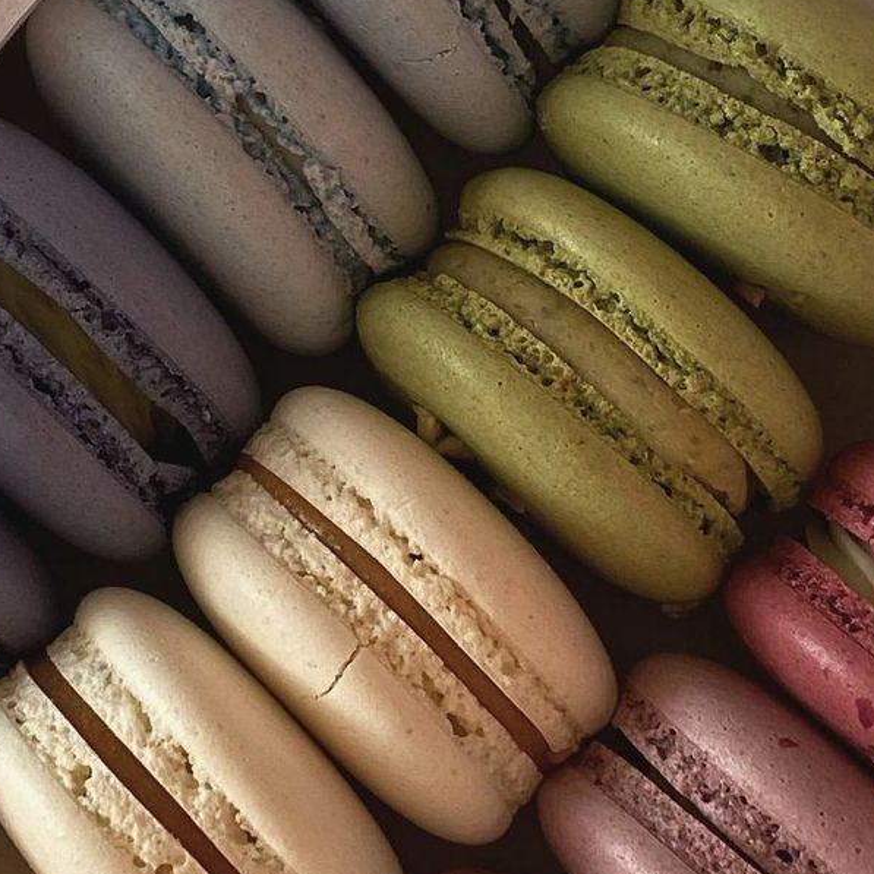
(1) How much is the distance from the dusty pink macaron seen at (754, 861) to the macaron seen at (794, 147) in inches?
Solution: 3 inches
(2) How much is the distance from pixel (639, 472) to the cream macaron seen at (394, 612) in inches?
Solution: 1 inch
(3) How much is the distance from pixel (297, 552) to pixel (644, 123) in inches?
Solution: 2 inches
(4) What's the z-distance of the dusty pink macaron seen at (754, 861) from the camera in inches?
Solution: 9 inches
